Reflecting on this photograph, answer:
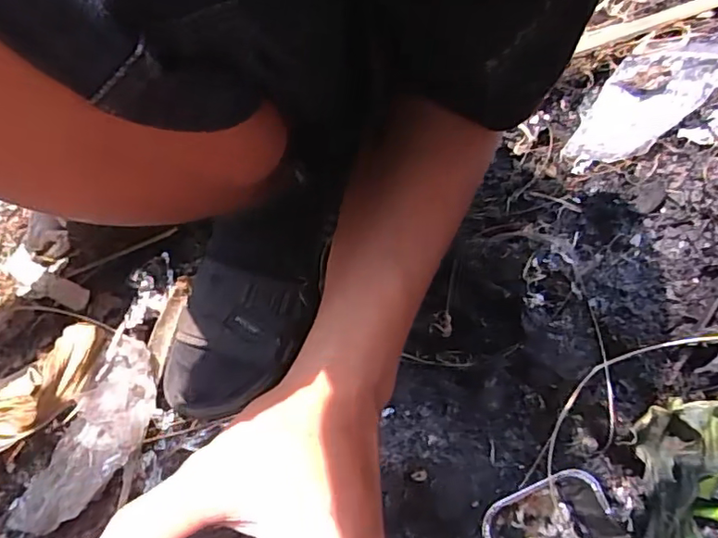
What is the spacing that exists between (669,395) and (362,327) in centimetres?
21.4

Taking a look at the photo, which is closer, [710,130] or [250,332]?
[710,130]

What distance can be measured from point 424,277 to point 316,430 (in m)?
0.111

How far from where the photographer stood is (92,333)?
517 mm

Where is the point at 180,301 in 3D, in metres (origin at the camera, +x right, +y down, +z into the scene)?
(-0.166, 0.030, 0.548)

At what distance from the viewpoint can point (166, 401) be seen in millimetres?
535

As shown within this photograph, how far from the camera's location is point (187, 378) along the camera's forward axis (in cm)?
51.0

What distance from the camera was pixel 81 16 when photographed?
15.4 centimetres

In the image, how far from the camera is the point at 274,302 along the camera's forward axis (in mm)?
498

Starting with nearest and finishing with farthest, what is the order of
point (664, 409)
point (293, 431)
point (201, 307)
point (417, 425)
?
point (293, 431), point (664, 409), point (417, 425), point (201, 307)

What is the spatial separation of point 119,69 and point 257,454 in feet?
0.528

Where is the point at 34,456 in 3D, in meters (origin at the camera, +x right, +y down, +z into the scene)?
(-0.283, 0.164, 0.525)

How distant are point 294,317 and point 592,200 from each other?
0.261 m

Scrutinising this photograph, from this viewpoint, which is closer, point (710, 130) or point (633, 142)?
point (710, 130)

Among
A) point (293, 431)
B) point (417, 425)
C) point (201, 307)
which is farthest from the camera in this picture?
point (201, 307)

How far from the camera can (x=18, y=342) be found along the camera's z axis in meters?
0.598

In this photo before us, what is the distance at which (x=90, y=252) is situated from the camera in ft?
2.122

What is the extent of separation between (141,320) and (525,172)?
373 millimetres

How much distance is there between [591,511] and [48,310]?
0.543m

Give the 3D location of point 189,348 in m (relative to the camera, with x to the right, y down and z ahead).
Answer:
(-0.146, 0.068, 0.508)

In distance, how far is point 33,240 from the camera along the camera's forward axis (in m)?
0.688

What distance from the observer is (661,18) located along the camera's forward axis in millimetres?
468

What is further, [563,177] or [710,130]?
[563,177]
